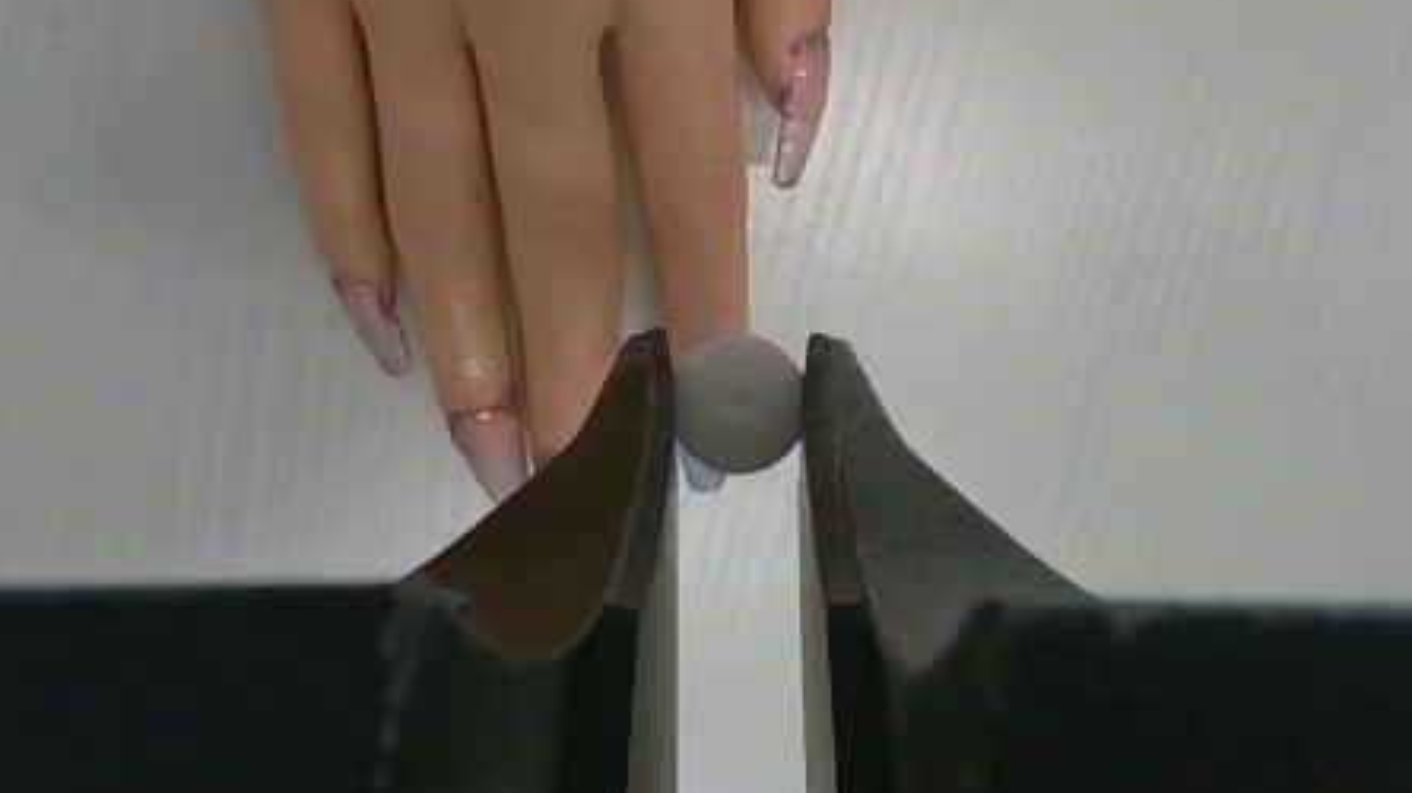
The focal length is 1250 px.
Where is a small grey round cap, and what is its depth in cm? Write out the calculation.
Position in the image: (737, 385)
Opposite edges: (739, 337), (739, 474)
Apparent size = 474 - 337 = 137 px
True size ≈ 1.5 cm
Depth = focal length · true size / apparent size = 1250 · 1.5 / 137 = 13.7 cm
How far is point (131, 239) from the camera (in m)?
0.189
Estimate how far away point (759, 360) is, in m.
0.137
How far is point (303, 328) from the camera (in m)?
0.198
